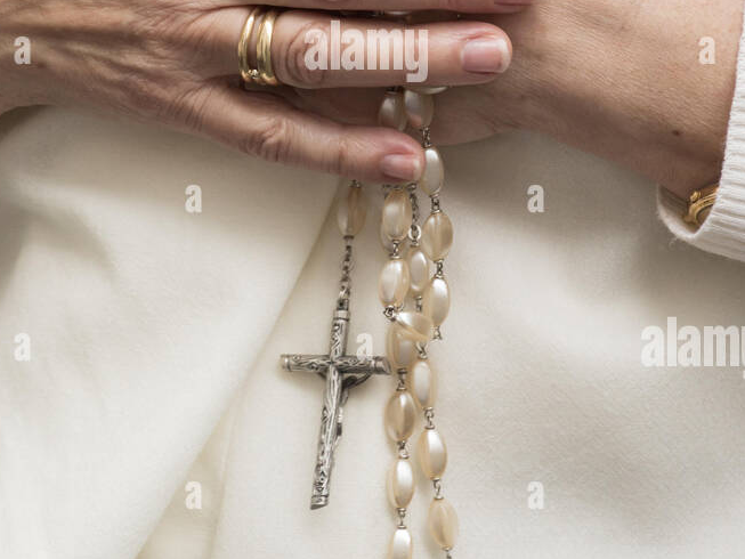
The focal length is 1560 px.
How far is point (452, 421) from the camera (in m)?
0.365
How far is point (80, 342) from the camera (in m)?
0.373
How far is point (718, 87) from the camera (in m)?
0.338
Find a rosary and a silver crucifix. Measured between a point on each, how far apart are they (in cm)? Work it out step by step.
Rosary: pixel (402, 308), depth ≈ 36.0 cm
Silver crucifix: pixel (334, 390), depth ≈ 35.7 cm
Gap in the image plane ≈ 2.4 cm
Depth gap = 36.0 - 35.7 = 0.3 cm
Total distance = √(gap in the image plane² + depth gap²) = √(2.4² + 0.3²) = 2.4 cm
